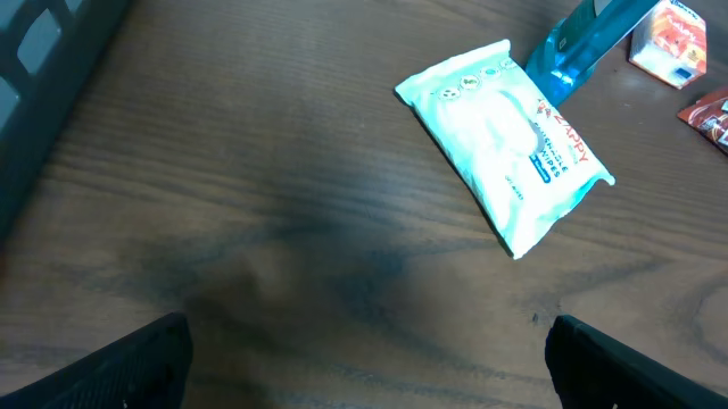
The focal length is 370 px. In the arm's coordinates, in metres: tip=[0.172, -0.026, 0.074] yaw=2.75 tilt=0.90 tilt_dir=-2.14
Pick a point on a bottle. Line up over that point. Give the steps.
Bottle: pixel (603, 21)
Going straight down, the gripper lands at: (321, 352)
Offset right in the picture ≈ 0.145 m
Offset up in the picture ≈ 0.180 m
Picture right, in the arm's axes = (cos(yaw), sin(yaw)) = (cos(2.75), sin(2.75)) = (-0.924, 0.382)
Picture up, in the arm's axes = (-sin(yaw), cos(yaw)) = (-0.382, -0.924)
Move = offset right × picture right + offset up × picture up = 0.145 × (-0.924, 0.382) + 0.180 × (-0.382, -0.924) = (-0.203, -0.111) m
New position = tip + move = (0.172, -0.026) + (-0.203, -0.111) = (-0.031, -0.137) m
Distance to move = √((-0.203)² + (-0.111)²) = 0.231 m
Lined up before the move (within 0.02 m)? 0.231 ≥ 0.02, so no
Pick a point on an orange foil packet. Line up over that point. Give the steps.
Orange foil packet: pixel (706, 115)
Going straight down, the gripper lands at: (321, 352)
Offset right in the picture ≈ 0.294 m
Offset up in the picture ≈ 0.182 m
Picture right, in the arm's axes = (cos(yaw), sin(yaw)) = (cos(2.75), sin(2.75)) = (-0.924, 0.382)
Picture up, in the arm's axes = (-sin(yaw), cos(yaw)) = (-0.382, -0.924)
Move = offset right × picture right + offset up × picture up = 0.294 × (-0.924, 0.382) + 0.182 × (-0.382, -0.924) = (-0.341, -0.056) m
New position = tip + move = (0.172, -0.026) + (-0.341, -0.056) = (-0.169, -0.082) m
Distance to move = √((-0.341)² + (-0.056)²) = 0.346 m
Lined up before the move (within 0.02 m)? 0.346 ≥ 0.02, so no
